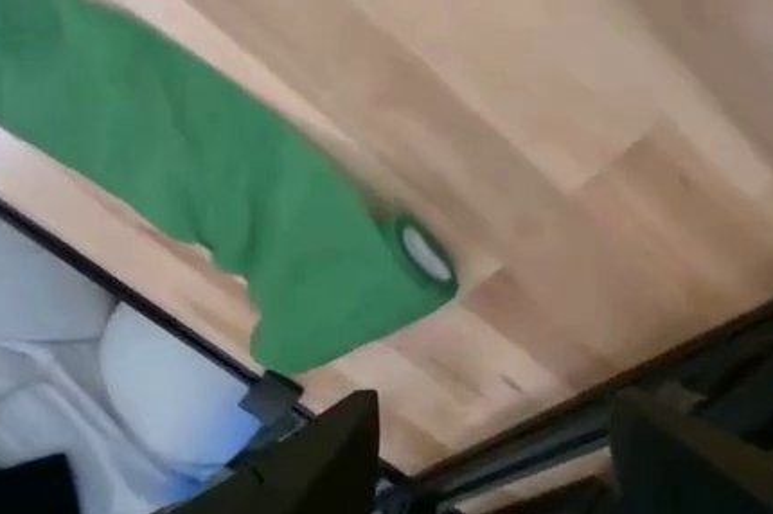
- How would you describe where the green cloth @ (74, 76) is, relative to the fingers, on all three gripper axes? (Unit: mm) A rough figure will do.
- left 173 millimeters / up 65 millimeters / forward 174 millimeters
